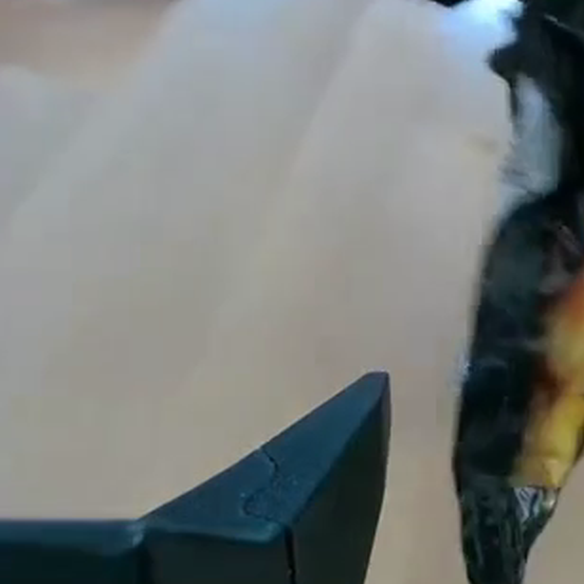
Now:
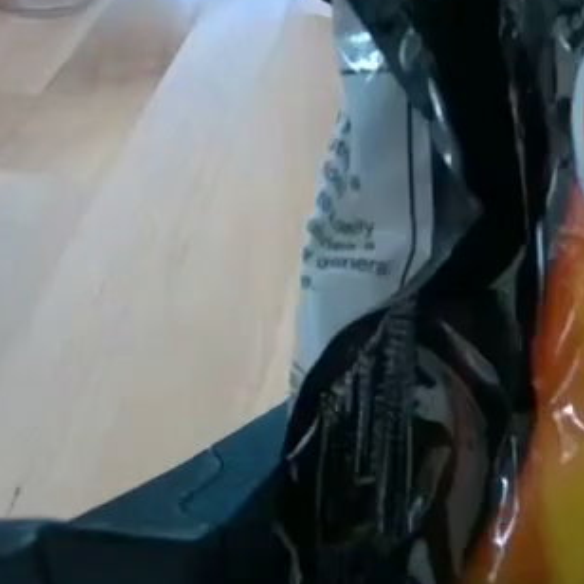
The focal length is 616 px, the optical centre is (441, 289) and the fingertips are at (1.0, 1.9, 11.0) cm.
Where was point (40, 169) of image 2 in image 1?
[53, 73]
